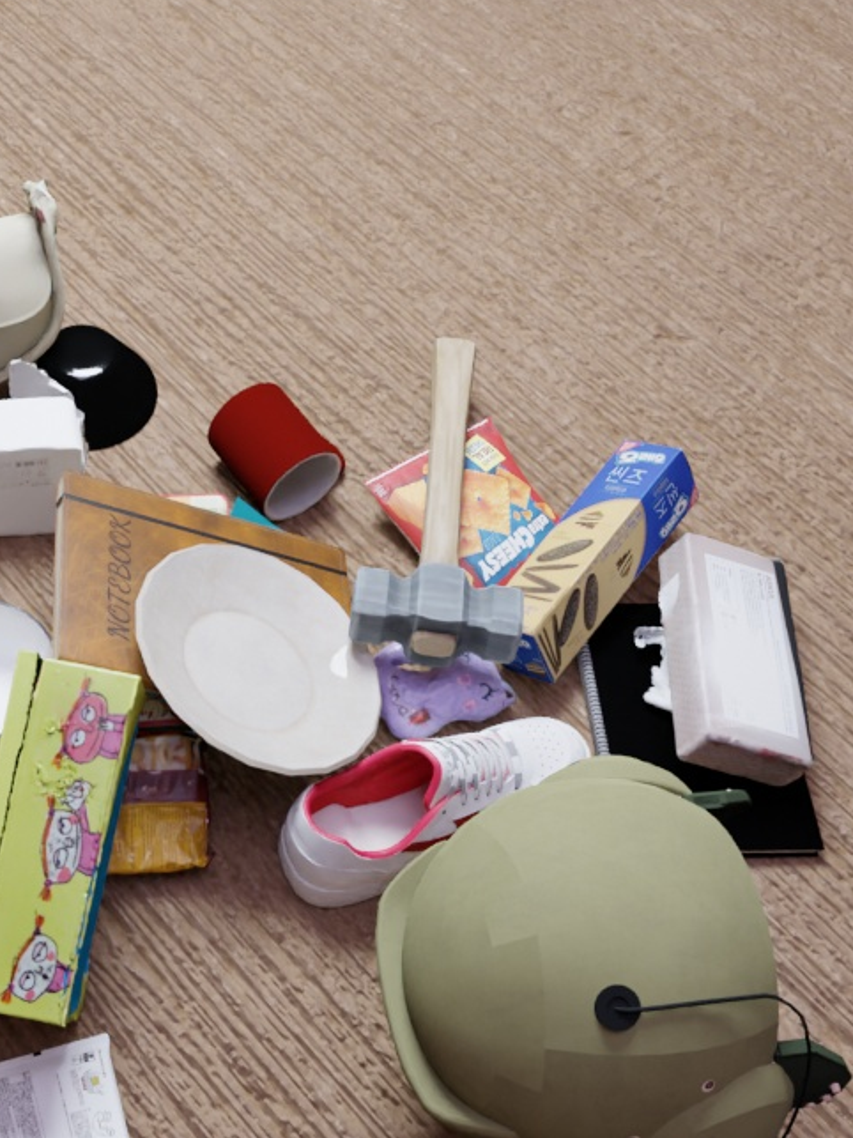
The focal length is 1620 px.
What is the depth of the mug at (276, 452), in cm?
128.8
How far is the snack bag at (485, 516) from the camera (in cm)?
127.0
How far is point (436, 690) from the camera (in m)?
1.171
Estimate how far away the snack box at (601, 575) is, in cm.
122.2
